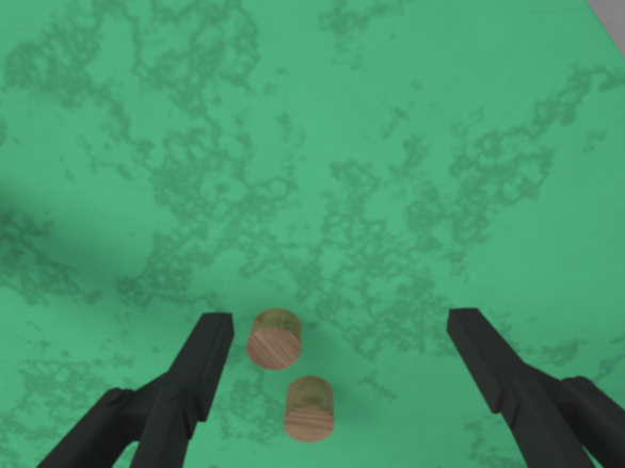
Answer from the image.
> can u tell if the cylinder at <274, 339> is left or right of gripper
left
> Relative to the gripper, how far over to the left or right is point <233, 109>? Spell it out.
six centimetres left
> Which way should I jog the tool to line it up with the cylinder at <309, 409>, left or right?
left
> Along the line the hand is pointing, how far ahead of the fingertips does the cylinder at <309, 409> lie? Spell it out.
seven centimetres
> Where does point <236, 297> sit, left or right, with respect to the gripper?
left
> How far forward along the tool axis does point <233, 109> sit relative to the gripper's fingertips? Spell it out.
ten centimetres
